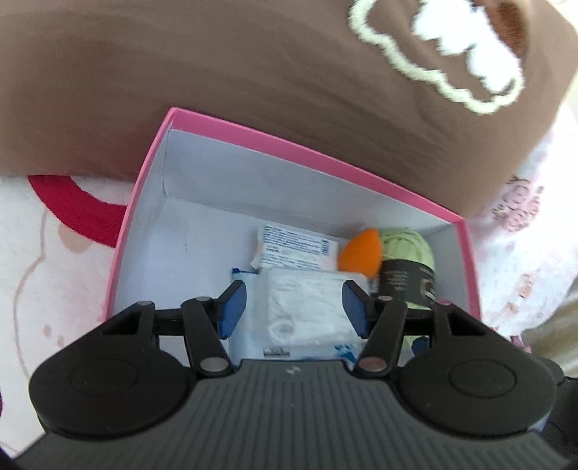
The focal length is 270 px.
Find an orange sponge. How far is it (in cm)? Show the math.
Location: (362, 256)
Opposite edges: (345, 246), (382, 256)
Size in the image = sqrt((382 - 345)^2 + (256 - 246)^2) = 38 px
Real size: about 3.6 cm
Distance from the camera = focal length * real size / size in the image = 270 * 3.6 / 38 = 25.6 cm
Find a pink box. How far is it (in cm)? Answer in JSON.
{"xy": [213, 178], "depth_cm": 19.6}
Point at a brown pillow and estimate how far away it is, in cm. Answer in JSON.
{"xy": [93, 74], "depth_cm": 11.5}
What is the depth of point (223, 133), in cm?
15.3
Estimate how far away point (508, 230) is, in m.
0.262
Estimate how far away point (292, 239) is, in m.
0.241
